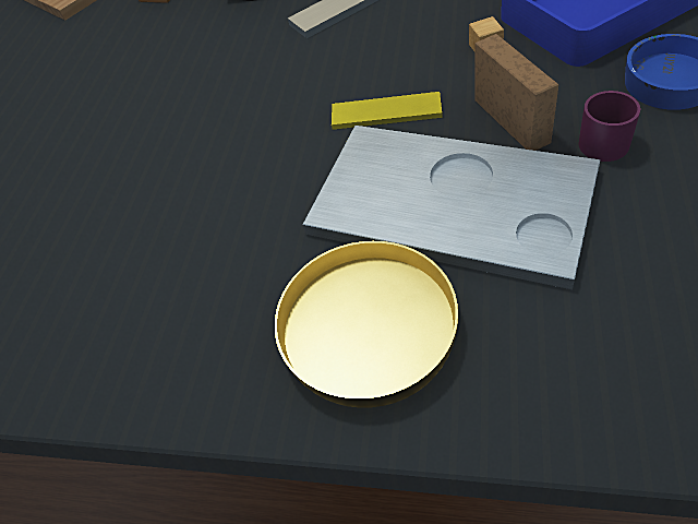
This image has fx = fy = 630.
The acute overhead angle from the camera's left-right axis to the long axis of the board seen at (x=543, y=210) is 21 degrees.
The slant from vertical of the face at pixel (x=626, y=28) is 0 degrees.
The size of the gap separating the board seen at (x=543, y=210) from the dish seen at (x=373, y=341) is 6 millimeters.
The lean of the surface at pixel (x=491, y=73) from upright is 0 degrees.
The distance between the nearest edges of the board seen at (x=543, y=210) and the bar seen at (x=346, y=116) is 10 millimeters.
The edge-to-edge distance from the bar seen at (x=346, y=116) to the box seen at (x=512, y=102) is 26 millimeters.
